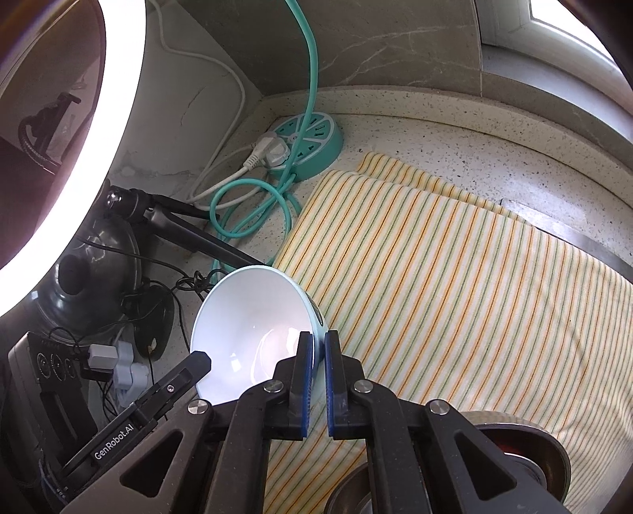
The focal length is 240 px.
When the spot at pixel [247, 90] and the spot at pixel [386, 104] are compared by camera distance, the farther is the spot at pixel [247, 90].
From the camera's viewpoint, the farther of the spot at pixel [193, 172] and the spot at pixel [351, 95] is the spot at pixel [193, 172].
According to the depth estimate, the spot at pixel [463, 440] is 5.1 cm from the camera.
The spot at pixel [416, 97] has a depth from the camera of 22.3 cm.
